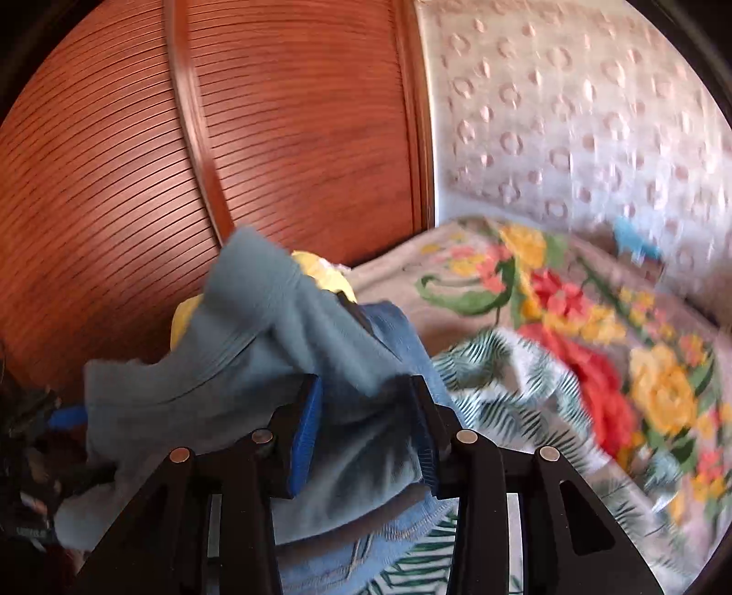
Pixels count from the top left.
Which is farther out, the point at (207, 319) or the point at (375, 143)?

point at (375, 143)

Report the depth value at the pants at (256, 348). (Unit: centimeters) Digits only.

11.9

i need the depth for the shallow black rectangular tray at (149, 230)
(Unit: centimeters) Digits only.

not in view

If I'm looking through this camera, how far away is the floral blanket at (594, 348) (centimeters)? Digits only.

48.8

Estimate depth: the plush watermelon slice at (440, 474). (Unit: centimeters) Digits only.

no plush watermelon slice in this image

